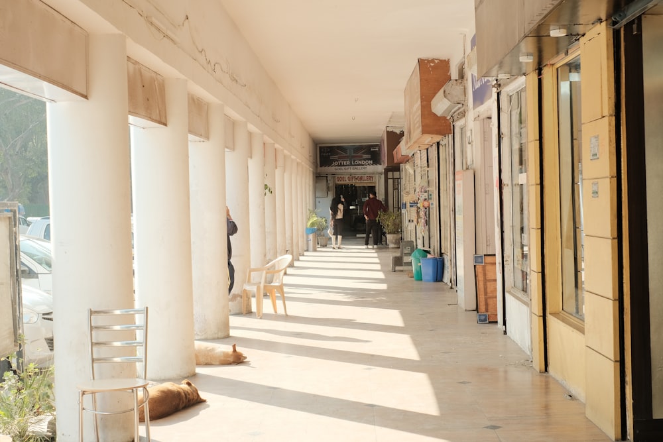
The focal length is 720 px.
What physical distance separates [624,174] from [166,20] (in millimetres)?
3707

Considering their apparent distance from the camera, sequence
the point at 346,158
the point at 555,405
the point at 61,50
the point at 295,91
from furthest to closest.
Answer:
the point at 346,158 > the point at 295,91 > the point at 555,405 > the point at 61,50

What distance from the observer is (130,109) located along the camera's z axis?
548 centimetres

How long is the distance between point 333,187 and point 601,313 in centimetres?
2650

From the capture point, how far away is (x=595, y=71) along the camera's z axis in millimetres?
4484

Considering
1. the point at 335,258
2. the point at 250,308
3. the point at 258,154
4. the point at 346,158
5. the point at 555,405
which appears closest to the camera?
the point at 555,405

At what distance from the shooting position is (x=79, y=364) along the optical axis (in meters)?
4.48

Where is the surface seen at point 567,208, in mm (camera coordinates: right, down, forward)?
(1909, -102, 5812)

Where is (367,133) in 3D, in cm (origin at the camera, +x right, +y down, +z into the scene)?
(127, -308, 2530)

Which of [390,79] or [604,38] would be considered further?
[390,79]

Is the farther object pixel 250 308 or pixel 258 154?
pixel 258 154

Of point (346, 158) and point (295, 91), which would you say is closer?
point (295, 91)

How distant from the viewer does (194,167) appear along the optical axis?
8.16 meters

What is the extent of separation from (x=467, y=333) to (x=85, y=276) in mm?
4829

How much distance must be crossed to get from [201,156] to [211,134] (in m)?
0.28

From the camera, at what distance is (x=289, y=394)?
18.7ft

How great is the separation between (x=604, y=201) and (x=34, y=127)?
941 cm

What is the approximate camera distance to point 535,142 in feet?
20.0

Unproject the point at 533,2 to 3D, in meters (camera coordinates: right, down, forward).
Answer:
(1.21, -1.31, 4.32)

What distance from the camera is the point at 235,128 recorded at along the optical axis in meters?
10.1

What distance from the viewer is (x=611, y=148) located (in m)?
4.34

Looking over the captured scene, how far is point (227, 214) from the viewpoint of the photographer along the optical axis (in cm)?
976

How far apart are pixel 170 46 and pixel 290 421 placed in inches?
126
